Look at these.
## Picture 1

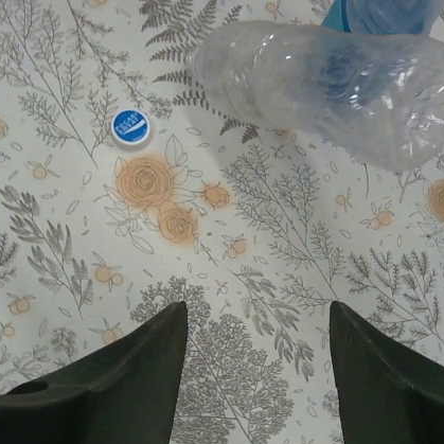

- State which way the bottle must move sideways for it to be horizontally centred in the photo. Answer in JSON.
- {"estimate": "left"}
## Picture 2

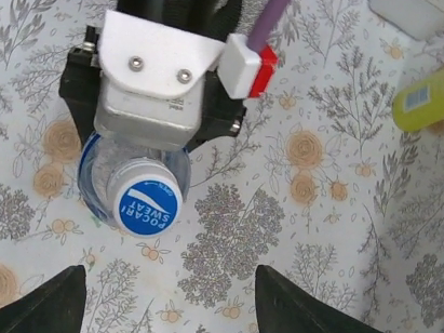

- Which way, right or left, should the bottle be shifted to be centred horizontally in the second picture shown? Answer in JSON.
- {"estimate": "right"}
